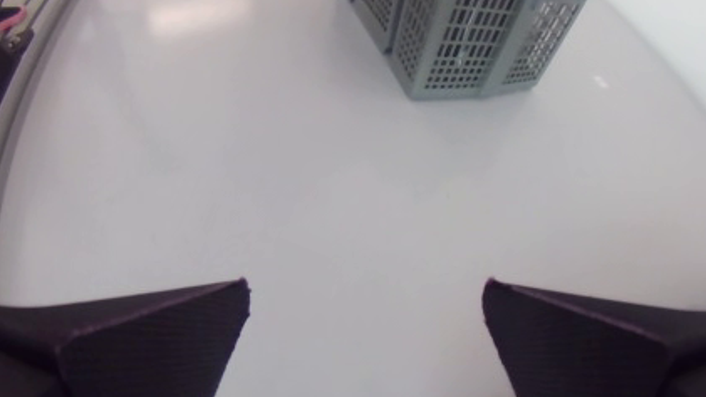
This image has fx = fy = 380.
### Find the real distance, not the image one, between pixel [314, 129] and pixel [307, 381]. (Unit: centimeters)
17.1 centimeters.

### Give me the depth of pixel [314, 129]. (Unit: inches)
10.7 inches.

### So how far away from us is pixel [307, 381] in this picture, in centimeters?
18.3 centimeters.

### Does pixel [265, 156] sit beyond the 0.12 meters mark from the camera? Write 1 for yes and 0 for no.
1

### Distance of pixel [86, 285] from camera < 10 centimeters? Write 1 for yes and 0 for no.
0

